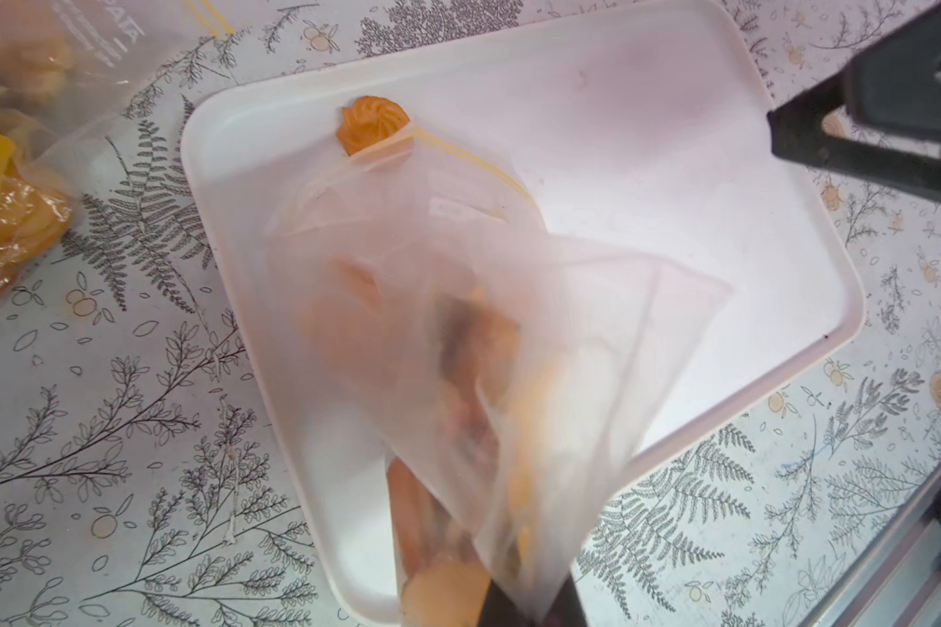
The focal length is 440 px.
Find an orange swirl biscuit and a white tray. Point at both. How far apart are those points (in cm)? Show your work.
Orange swirl biscuit: at (377, 116), depth ≈ 25.2 cm
White tray: at (620, 100), depth ≈ 31.2 cm
Offset across the image ≈ 15.2 cm
Depth offset = 31.2 - 25.2 = 6.0 cm
Total distance = sqrt(offset across the image^2 + depth offset^2) = sqrt(15.2^2 + 6.0^2) = 16.3 cm
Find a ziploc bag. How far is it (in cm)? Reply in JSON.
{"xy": [32, 42], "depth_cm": 15.9}
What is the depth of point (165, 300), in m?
0.218
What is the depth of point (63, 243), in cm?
21.1
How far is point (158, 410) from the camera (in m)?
0.207
